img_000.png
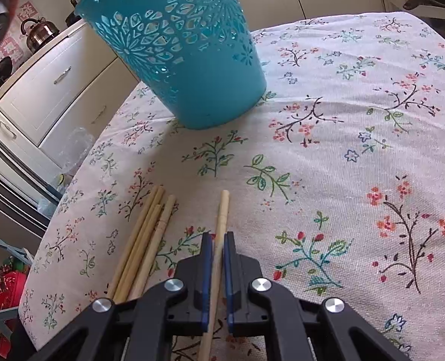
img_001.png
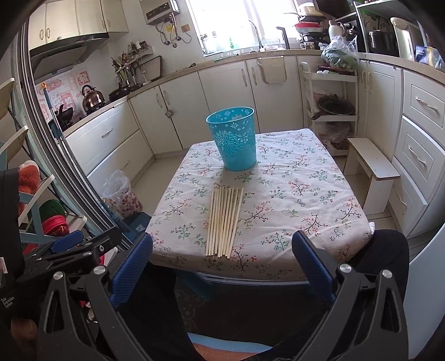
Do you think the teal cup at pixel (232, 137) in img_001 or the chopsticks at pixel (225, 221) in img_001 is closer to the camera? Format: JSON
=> {"value": "chopsticks"}
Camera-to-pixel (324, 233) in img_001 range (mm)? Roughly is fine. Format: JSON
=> {"value_mm": 267}
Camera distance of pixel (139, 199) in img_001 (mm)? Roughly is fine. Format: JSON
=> {"value_mm": 1279}
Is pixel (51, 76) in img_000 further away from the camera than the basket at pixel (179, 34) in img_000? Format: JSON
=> {"value": true}
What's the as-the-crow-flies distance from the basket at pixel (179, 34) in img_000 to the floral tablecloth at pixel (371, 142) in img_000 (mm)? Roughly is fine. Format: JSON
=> {"value_mm": 146}
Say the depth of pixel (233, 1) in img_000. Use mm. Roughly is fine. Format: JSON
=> {"value_mm": 141}
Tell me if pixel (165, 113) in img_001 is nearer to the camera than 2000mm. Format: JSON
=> {"value": true}
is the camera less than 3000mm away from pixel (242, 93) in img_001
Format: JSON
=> {"value": true}
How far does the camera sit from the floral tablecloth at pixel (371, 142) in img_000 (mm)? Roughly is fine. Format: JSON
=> {"value_mm": 123}
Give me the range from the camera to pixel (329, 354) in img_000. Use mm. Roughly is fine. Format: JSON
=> {"value_mm": 47}
